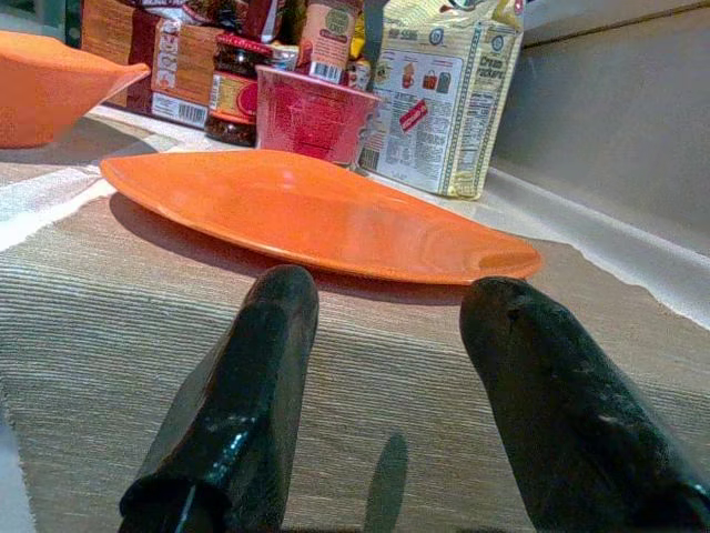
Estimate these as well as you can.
The depth of pixel column 166, row 363 is fifteen centimetres.
The distance from the camera to pixel column 414, row 24 exceeds that to pixel column 414, row 381 by thirty-two centimetres.
Seen from the camera, pixel column 602, row 414 lies at a depth of six centimetres.
For pixel column 564, row 337 versus pixel column 706, row 227, closer to the camera is pixel column 564, row 337.
The segment joining pixel column 166, row 363 and pixel column 414, row 24 has a length of forty-six centimetres.
From the viewpoint of this photo, pixel column 403, row 39 is forty-eight centimetres away.
